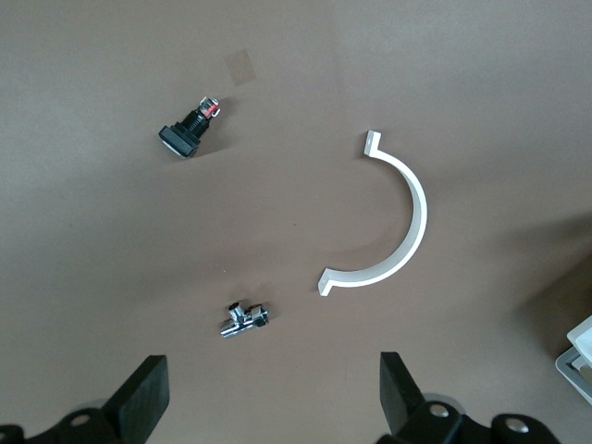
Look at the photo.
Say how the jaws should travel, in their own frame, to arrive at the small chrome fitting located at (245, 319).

Move 5.4 centimeters left, 7.4 centimeters down and 26.2 centimeters forward.

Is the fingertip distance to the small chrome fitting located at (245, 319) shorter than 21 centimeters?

Nope.

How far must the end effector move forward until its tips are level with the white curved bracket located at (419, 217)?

About 24.4 centimeters, forward only.

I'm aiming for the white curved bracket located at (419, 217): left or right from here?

Pretty sure it's right.

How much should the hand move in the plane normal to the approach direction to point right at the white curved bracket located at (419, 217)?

Shift 14.6 centimeters right and 5.0 centimeters up.

